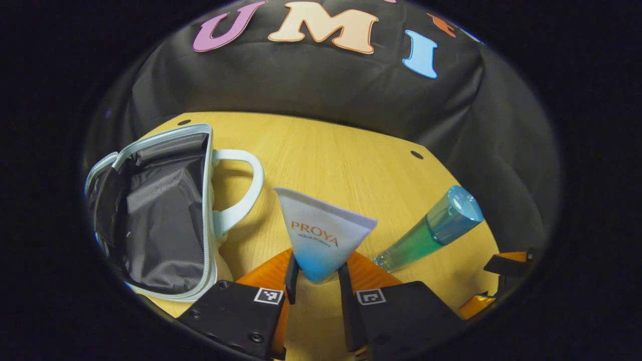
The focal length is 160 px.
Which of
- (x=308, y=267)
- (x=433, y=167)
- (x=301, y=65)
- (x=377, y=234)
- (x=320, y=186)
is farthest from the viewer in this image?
(x=433, y=167)

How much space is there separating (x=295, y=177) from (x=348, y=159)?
139 millimetres

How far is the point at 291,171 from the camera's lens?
0.28 meters

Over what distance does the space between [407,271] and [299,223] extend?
180 mm

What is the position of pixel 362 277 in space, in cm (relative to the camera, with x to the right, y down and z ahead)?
(2.8, 6.9, 8.6)

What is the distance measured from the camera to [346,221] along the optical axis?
0.246ft

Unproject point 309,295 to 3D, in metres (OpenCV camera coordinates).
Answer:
(-0.011, 0.125, 0.123)

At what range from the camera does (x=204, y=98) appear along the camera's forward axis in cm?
41.7

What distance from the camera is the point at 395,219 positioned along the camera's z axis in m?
0.23

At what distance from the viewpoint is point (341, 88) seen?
430mm

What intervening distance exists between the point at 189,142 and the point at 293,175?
211mm

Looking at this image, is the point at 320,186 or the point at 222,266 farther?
the point at 320,186

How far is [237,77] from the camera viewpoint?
1.234 feet

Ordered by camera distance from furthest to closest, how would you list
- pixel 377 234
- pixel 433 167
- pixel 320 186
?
1. pixel 433 167
2. pixel 320 186
3. pixel 377 234

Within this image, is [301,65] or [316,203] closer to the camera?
[316,203]

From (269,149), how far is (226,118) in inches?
11.41

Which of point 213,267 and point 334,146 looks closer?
point 213,267

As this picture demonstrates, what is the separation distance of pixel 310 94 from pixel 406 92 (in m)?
0.34

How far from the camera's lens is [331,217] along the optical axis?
76mm

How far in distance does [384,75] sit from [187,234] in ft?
2.12

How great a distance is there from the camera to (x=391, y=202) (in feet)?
0.84

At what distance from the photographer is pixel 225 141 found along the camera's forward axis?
32.4 centimetres

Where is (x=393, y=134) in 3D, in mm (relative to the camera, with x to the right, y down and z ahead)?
(280, -218, 540)
